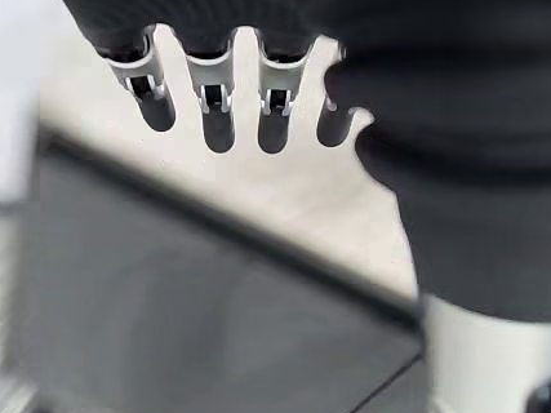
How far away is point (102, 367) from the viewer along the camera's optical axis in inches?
18.17

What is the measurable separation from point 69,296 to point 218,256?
17.7 centimetres

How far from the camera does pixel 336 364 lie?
41.6 cm

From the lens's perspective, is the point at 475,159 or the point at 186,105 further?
the point at 186,105

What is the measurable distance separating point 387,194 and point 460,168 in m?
0.258

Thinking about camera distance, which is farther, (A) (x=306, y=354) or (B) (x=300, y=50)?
(A) (x=306, y=354)

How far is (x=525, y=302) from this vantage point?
0.075m

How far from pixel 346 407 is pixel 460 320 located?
1.349 feet

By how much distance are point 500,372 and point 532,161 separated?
50 mm

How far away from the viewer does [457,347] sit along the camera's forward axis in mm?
90

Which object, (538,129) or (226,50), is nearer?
(538,129)

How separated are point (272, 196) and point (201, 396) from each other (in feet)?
0.919

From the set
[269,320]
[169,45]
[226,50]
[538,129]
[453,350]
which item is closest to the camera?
[538,129]

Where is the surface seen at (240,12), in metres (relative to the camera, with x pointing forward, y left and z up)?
(0.072, 0.006, 0.035)

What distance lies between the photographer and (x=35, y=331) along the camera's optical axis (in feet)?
1.470

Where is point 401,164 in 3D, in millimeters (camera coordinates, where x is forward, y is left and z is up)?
(71, -22, 7)

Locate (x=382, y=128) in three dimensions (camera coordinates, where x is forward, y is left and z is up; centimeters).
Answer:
(7.2, -1.9, 1.4)

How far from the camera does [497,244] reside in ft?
0.227

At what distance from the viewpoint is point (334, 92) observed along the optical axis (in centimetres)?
7.3

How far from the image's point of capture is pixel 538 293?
0.238 feet

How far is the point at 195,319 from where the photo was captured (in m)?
0.407

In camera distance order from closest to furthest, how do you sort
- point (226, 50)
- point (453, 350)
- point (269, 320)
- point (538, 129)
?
point (538, 129) < point (453, 350) < point (226, 50) < point (269, 320)

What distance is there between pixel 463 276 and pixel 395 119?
34 millimetres
